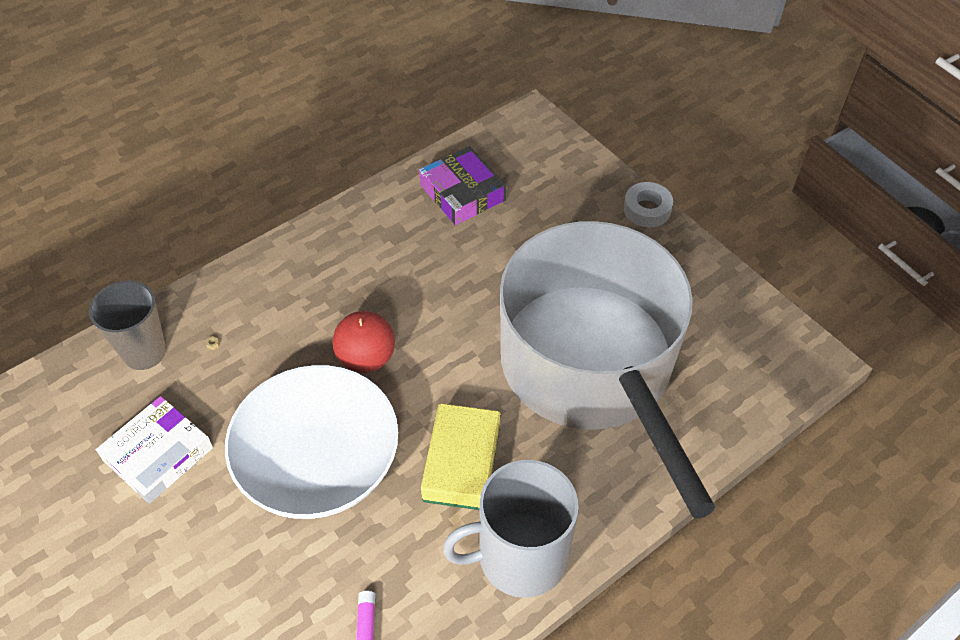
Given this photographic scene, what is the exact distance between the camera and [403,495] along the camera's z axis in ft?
3.325

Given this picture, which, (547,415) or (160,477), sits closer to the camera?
(160,477)

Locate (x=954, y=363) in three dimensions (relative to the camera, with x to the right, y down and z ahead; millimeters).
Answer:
(890, 82, 1844)

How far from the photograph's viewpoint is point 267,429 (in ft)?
3.424

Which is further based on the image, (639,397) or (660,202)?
(660,202)

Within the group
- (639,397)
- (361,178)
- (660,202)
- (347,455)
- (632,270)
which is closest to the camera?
(639,397)

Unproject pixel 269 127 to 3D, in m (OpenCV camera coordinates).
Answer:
(-0.473, -0.433, 2.211)

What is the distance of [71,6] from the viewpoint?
246.5 centimetres

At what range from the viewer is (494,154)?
1304mm

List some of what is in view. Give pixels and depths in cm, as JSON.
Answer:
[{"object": "bowl", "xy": [311, 441], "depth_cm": 104.5}, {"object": "sponge", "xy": [460, 455], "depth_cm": 100.6}]

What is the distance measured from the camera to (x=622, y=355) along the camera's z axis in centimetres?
111.1

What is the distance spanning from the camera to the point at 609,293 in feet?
3.816

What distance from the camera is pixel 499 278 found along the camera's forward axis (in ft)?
3.875

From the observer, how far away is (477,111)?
88.36 inches

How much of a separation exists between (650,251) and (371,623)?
487 millimetres

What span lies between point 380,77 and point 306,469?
1.478 m

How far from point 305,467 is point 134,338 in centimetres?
22.9

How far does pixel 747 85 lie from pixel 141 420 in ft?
5.678
